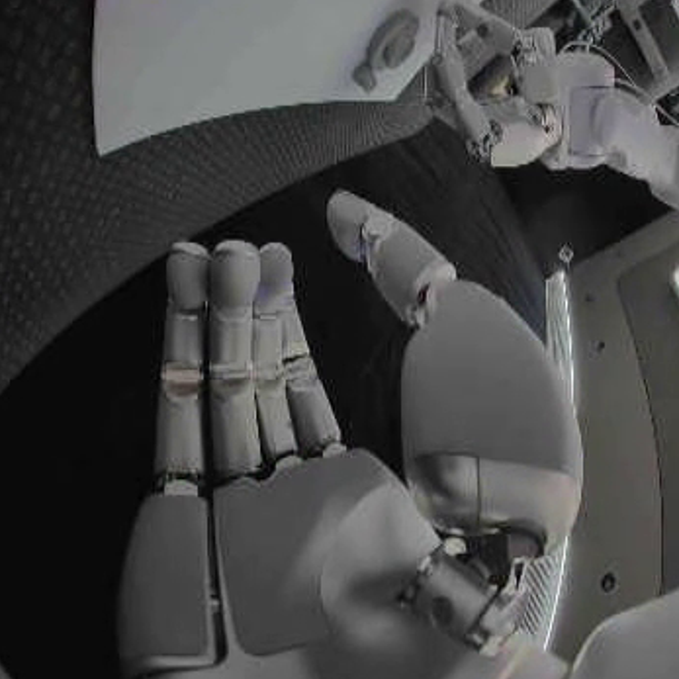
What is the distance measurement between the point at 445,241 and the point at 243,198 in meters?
1.261

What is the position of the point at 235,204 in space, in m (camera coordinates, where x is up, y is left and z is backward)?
(0.125, 0.123, -0.277)

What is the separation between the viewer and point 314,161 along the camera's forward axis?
0.356m

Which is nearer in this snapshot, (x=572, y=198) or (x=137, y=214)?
(x=137, y=214)

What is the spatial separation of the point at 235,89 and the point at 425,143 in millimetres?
1599

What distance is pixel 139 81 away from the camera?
79mm

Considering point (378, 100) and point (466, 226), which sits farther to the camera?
point (466, 226)

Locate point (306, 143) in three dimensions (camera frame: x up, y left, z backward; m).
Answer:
(0.194, 0.043, -0.287)

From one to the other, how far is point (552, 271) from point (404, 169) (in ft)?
7.253

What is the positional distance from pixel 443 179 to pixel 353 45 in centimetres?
151.0

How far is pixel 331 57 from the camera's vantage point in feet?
0.535

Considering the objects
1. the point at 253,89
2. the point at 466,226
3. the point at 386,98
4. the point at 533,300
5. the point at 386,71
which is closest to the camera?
the point at 253,89

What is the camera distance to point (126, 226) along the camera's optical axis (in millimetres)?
156

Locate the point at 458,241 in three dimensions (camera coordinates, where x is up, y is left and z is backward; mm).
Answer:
(446, -697, -1383)

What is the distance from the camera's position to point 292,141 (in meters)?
0.259

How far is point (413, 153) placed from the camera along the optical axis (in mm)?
1286

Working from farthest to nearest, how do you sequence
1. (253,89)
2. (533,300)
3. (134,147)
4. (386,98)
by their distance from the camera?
(533,300) > (386,98) > (253,89) > (134,147)

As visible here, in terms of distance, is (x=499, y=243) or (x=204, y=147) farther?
(x=499, y=243)

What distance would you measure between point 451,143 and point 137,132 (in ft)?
6.513

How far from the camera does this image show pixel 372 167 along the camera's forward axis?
42.37 inches

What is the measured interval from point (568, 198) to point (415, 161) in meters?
1.791

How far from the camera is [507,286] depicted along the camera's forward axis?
1.656m

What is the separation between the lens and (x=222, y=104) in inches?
5.36
